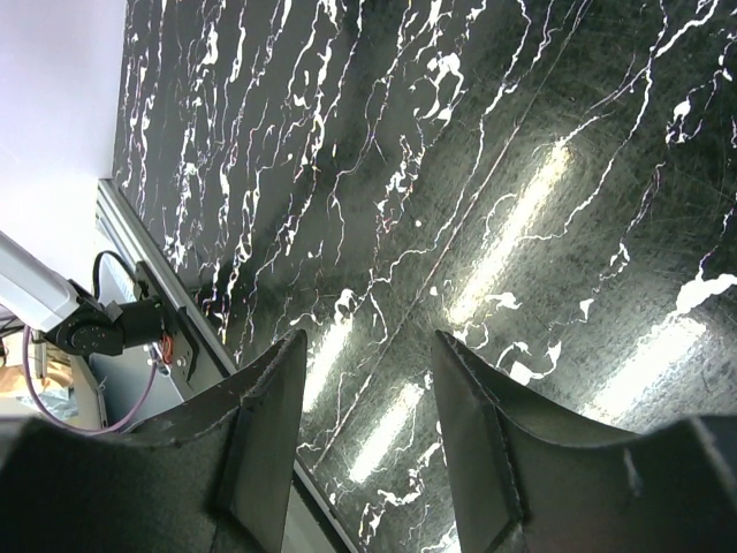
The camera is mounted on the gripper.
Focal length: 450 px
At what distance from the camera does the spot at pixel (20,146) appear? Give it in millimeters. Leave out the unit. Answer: 663
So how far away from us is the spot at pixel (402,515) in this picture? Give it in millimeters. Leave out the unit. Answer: 374
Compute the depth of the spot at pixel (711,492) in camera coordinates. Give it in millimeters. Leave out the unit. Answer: 32
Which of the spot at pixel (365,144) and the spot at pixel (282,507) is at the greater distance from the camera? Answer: spot at pixel (365,144)
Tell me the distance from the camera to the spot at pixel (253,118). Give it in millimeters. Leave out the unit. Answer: 435
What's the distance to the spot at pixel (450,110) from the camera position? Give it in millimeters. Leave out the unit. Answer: 287
